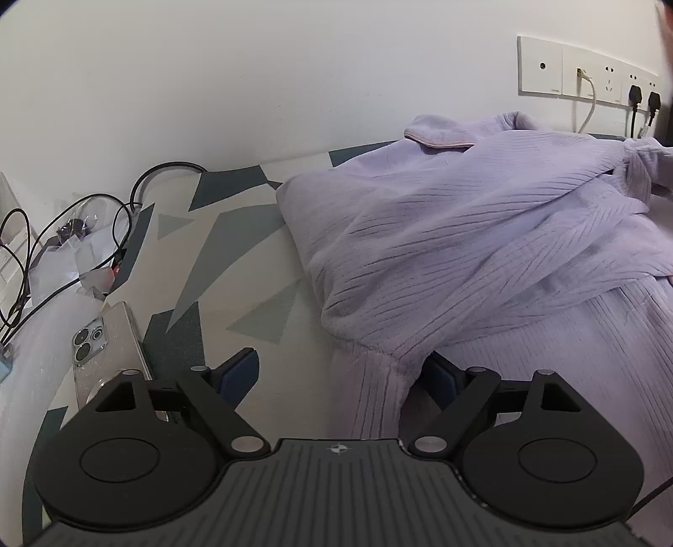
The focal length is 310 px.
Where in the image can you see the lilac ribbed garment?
(484, 236)

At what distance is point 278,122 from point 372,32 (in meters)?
0.17

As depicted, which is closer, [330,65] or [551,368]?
[551,368]

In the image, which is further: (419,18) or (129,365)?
(419,18)

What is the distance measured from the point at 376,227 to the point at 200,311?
15.3cm

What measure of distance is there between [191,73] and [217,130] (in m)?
0.09

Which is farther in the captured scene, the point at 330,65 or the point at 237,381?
the point at 330,65

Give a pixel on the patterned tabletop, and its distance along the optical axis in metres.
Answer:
(219, 261), 0.264 metres

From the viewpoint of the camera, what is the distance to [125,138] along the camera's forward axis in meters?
0.34

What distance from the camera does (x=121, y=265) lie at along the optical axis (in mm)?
310

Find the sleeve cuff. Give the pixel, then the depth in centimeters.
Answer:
(379, 396), 12.0 centimeters

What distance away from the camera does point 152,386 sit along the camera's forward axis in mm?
83

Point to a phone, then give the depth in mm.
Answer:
(110, 358), 197 mm

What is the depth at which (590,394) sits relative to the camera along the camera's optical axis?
0.11 m

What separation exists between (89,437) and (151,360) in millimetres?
177

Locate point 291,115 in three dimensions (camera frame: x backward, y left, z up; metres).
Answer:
(-0.362, 0.059, 0.208)

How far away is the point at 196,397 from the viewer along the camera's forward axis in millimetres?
78

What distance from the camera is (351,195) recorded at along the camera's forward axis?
0.20 meters

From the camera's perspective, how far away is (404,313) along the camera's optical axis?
12.9 cm

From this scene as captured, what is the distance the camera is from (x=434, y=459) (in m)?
0.06

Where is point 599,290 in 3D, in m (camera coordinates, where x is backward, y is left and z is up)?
(-0.142, -0.160, -0.007)
